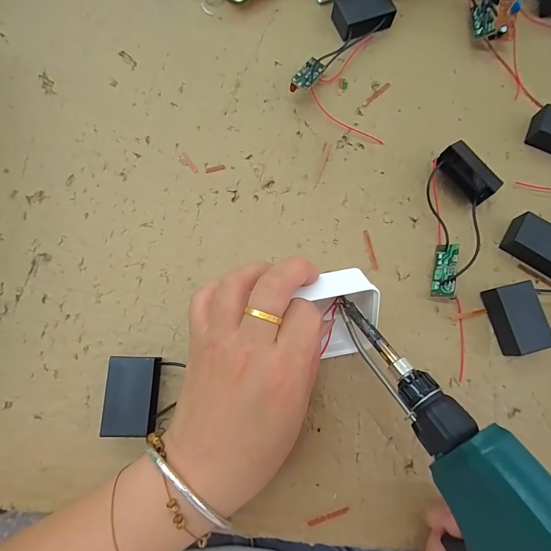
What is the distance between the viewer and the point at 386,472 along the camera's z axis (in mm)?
217

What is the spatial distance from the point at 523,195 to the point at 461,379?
15.8cm

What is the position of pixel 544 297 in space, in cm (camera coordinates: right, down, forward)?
(20.8, 1.7, 25.5)

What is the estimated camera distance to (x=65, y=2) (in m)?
0.295

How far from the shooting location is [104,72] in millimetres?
278

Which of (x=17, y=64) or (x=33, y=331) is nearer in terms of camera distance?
(x=33, y=331)

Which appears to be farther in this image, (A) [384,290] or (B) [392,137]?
(B) [392,137]

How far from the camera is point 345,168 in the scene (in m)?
0.267

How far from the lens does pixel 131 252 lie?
24.4cm

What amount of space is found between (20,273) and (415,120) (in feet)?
1.089

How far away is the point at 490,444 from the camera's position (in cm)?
14.0

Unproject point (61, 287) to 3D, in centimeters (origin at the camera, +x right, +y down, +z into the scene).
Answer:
(-15.3, 0.8, 23.5)

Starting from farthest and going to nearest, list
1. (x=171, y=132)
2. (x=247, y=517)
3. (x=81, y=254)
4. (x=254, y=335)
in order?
1. (x=171, y=132)
2. (x=81, y=254)
3. (x=247, y=517)
4. (x=254, y=335)

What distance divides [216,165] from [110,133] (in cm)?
9.0

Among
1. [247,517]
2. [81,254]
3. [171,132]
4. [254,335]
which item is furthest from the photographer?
[171,132]

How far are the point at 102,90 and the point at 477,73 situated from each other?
32.4 cm

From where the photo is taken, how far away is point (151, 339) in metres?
0.231

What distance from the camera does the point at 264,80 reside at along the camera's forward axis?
0.930 ft

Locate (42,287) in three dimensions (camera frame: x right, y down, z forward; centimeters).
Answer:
(-16.6, 0.9, 23.5)

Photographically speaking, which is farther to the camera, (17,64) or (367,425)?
(17,64)

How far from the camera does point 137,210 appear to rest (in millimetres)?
252

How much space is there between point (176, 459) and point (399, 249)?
0.203 meters

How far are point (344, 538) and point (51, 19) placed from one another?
46.5 centimetres
